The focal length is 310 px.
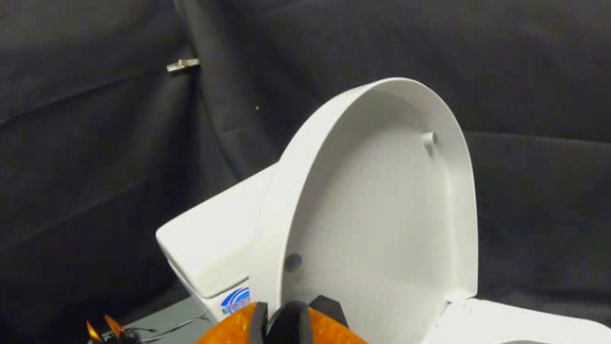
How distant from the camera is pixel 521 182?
547mm

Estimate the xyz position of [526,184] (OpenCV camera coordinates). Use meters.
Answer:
(0.474, 0.024, 0.540)

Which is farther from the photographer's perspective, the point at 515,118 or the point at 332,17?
the point at 332,17

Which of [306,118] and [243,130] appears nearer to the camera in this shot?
[306,118]

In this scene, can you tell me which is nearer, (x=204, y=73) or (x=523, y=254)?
(x=523, y=254)

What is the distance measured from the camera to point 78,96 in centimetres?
71.9

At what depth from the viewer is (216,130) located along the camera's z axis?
105.4cm

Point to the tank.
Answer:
(212,243)

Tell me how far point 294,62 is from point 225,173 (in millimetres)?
519

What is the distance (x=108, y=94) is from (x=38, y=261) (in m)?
0.631

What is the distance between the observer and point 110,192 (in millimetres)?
804

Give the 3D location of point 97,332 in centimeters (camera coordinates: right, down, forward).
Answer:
(-70.7, 62.7, 74.5)

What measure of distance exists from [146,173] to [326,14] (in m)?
0.745

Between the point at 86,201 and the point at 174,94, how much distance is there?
1.611 ft

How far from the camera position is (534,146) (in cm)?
49.7

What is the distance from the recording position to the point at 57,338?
0.634m

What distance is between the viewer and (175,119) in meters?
0.948

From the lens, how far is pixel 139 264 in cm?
86.5
